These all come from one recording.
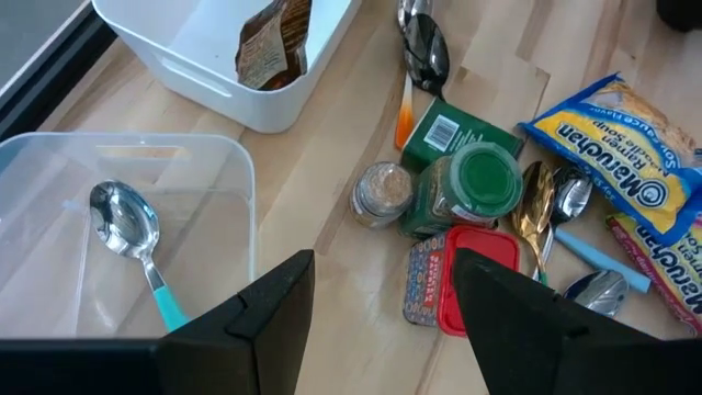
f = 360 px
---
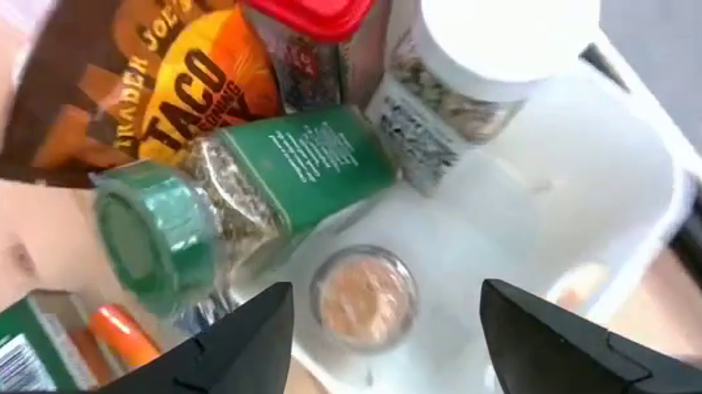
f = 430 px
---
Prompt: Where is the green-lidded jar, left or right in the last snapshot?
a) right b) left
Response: b)

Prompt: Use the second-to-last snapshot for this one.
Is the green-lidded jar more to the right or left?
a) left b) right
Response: b)

